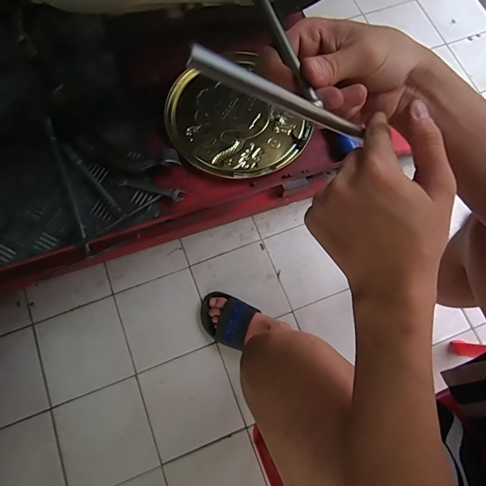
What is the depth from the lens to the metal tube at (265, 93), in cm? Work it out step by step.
Edge pixels: (189, 53), (360, 139)
True span across the view: about 11.3 cm
Apparent span = sqrt((360 - 189)^2 + (139 - 53)^2) = 191 px
Focal length: about 340 px
Distance from the camera = focal length * true span / apparent span = 340 * 11.3 / 191 = 20.1 cm
